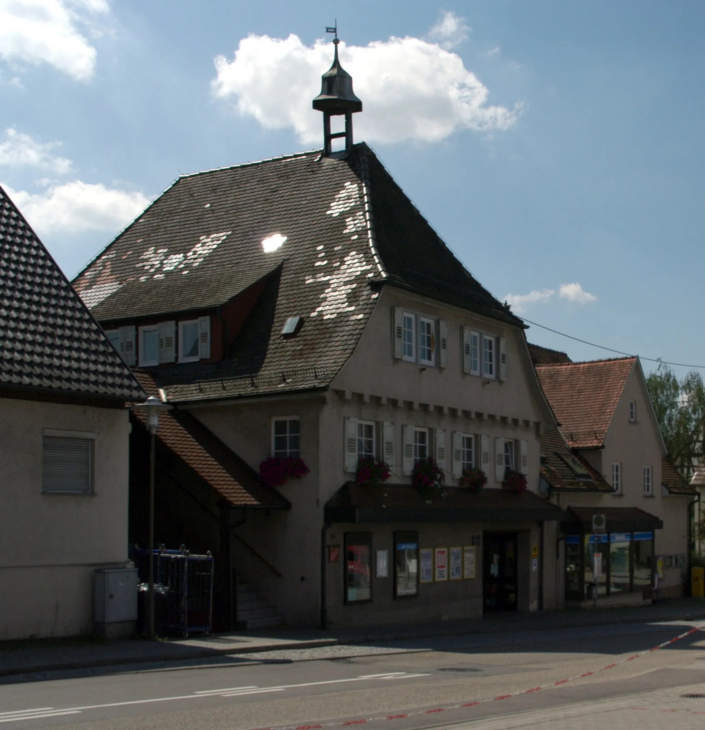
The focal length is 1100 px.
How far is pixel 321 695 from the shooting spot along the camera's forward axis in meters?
13.5

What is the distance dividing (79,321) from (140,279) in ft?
32.9

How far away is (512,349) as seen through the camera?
32.5m

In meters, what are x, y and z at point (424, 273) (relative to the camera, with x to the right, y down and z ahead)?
(1.89, -2.39, 28.77)

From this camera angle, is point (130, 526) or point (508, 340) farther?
point (508, 340)

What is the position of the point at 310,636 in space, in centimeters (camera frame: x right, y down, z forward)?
(-84, 543, 2205)

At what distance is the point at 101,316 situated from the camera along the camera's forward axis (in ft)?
96.3

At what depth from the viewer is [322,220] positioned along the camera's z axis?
96.8 feet

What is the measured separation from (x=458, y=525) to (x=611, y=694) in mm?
15460

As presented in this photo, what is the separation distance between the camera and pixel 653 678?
15883 millimetres

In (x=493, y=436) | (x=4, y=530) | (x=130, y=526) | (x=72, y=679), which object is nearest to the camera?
(x=72, y=679)

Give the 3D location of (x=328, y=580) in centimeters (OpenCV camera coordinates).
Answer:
(-52, 472, 2414)

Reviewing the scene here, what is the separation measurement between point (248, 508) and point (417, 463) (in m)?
5.54

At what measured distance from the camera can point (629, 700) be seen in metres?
12.5

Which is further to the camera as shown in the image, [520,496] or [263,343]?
[520,496]

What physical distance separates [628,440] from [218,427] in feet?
66.2

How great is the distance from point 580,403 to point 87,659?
27.9m

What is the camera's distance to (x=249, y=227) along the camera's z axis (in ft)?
101

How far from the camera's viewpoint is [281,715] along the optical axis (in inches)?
454

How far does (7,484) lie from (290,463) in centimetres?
741

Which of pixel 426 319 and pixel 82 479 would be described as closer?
pixel 82 479

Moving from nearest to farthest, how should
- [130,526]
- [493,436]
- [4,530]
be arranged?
1. [4,530]
2. [130,526]
3. [493,436]

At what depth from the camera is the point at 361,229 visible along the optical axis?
28266 mm
